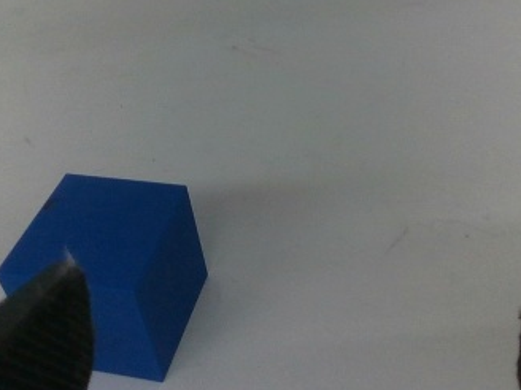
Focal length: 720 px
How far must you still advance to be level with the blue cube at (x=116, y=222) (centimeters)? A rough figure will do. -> 12
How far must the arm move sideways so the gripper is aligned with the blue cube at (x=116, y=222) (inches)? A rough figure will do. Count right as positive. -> -2
